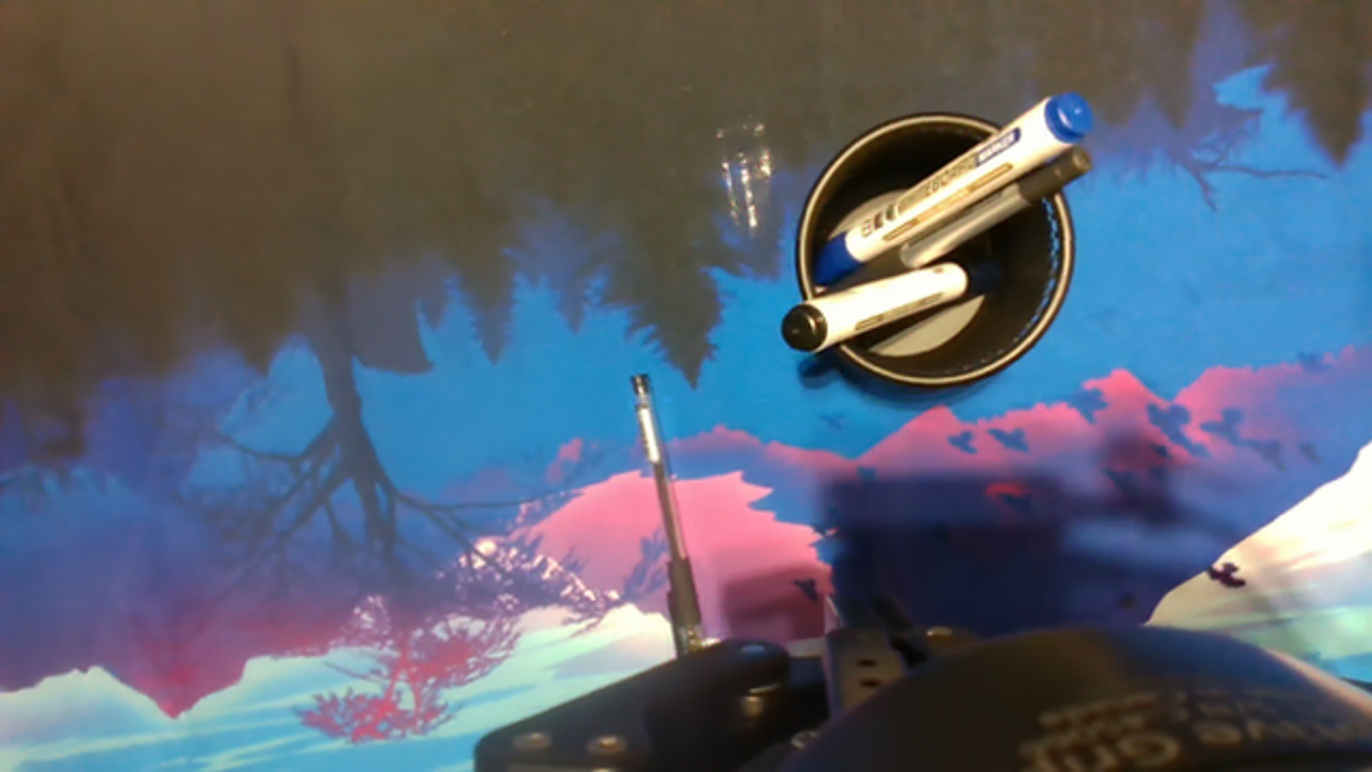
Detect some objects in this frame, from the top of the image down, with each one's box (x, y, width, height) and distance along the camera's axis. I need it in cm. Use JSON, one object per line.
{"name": "white whiteboard marker", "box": [815, 92, 278, 193], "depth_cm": 28.4}
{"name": "black pen cup", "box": [795, 114, 279, 274], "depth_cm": 39.0}
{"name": "gray pen", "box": [900, 148, 193, 122], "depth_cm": 30.6}
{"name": "white whiteboard marker", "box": [782, 262, 217, 90], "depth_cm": 29.6}
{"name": "clear pen", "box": [630, 375, 75, 281], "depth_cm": 43.6}

